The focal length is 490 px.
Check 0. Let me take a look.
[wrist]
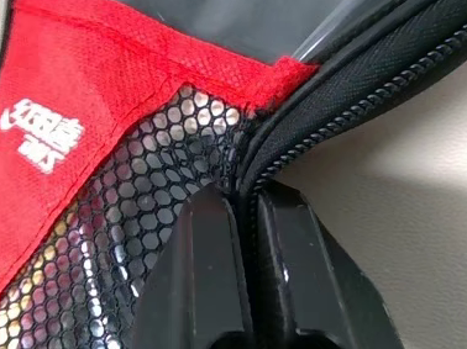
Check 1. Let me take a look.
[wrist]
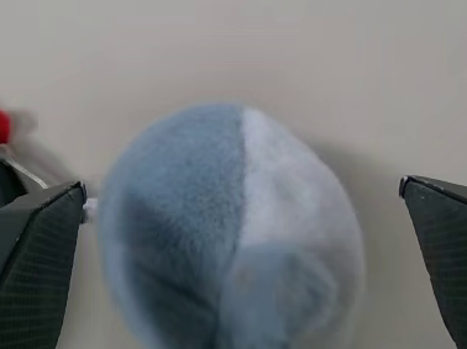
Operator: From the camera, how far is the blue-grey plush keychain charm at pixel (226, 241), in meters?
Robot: approximately 0.098 m
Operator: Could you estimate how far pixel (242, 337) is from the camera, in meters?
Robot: approximately 0.092 m
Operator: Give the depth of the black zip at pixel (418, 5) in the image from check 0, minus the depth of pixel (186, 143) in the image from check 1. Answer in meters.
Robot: -0.035 m
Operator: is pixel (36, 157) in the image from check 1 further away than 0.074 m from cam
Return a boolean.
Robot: true
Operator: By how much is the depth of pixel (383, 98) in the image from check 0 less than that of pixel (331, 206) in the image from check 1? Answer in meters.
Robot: 0.029 m
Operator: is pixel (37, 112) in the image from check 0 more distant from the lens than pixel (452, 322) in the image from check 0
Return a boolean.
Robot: true
